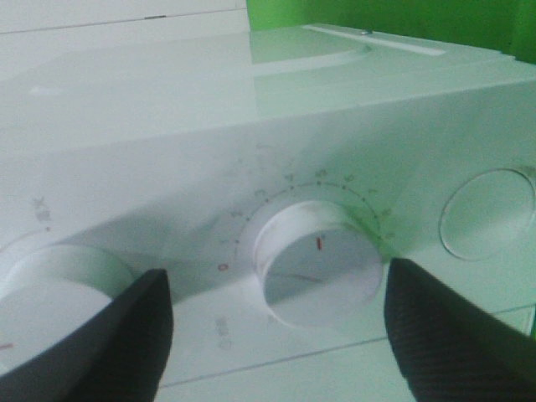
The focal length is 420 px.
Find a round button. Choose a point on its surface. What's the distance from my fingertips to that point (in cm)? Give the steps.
Where the fingertips would meet: at (268, 294), depth ≈ 12.0 cm
Round button: at (487, 213), depth ≈ 14.0 cm
Ahead = object depth - fingertip depth = 14.0 - 12.0 = 2.0 cm
Right of the fingertips ≈ 7.2 cm
Down from the fingertips ≈ -2.2 cm
Distance = √(ahead² + right² + down²) = √(2.0² + 7.2² + (-2.2)²) = 7.8 cm
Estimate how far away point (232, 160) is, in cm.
11.9
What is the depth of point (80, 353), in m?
0.071
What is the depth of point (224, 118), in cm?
12.1
